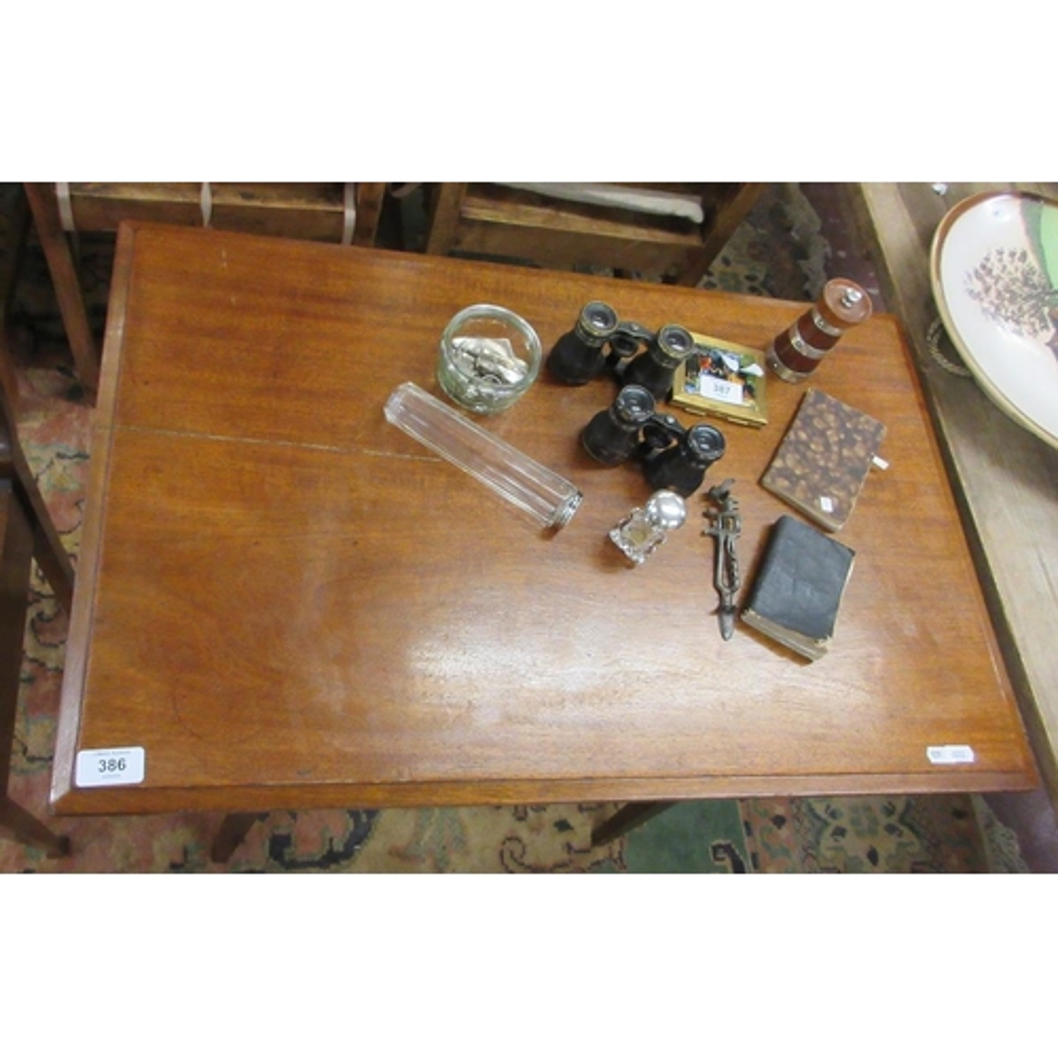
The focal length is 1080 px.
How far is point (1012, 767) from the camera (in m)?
0.809
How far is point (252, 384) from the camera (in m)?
0.796
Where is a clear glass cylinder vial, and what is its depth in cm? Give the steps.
Pixel: (485, 455)
Endpoints: (390, 394), (572, 515)
Apparent size = √((572 − 390)² + (515 − 394)²) = 219 px
Actual size ≈ 16.5 cm
Depth = focal length × actual size / apparent size = 1080 × 16.5 / 219 = 81.4 cm
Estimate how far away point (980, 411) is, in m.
0.981
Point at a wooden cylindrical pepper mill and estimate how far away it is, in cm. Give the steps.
Pixel: (817, 331)
Endpoints: (775, 373), (860, 286)
Apparent size = √((860 − 775)² + (373 − 286)²) = 122 px
Actual size ≈ 9.9 cm
Depth = focal length × actual size / apparent size = 1080 × 9.9 / 122 = 87.6 cm
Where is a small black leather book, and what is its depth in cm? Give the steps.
Pixel: (798, 587)
Endpoints: (792, 648), (805, 523)
Apparent size = √((805 − 792)² + (648 − 523)²) = 126 px
Actual size ≈ 9.4 cm
Depth = focal length × actual size / apparent size = 1080 × 9.4 / 126 = 80.6 cm
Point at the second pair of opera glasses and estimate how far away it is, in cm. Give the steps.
Pixel: (618, 352)
Endpoints: (553, 348), (688, 356)
Apparent size = √((688 − 553)² + (356 − 348)²) = 135 px
Actual size ≈ 10.6 cm
Depth = focal length × actual size / apparent size = 1080 × 10.6 / 135 = 84.8 cm
